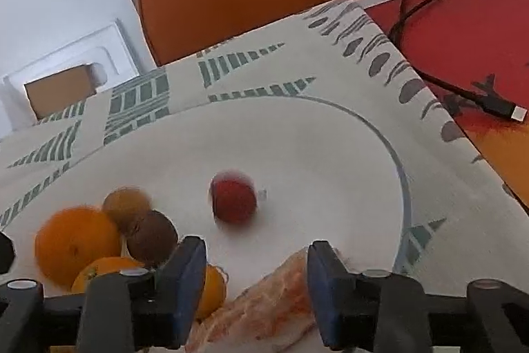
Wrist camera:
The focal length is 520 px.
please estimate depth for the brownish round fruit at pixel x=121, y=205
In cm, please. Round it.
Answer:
Around 25 cm.
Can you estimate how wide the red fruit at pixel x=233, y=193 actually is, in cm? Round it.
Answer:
It measures about 2 cm.
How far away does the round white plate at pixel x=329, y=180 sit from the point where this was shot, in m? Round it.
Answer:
Close to 0.22 m.
